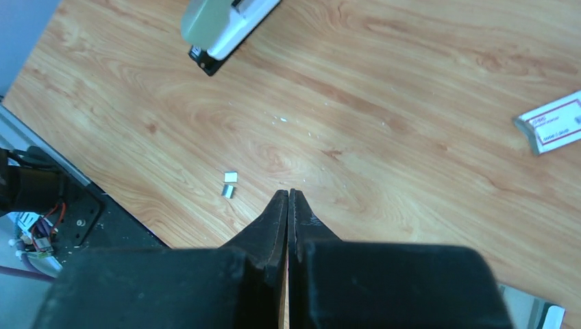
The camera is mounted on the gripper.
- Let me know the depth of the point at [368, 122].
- Its depth is about 0.324 metres.
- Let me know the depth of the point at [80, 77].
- Its depth is about 0.486 metres.
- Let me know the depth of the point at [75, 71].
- Its depth is about 0.493 metres.
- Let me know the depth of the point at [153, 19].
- Its depth is about 0.457 metres.
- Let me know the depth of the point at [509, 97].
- Its depth is about 0.285 metres.
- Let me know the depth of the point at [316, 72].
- Its depth is about 0.354 metres.
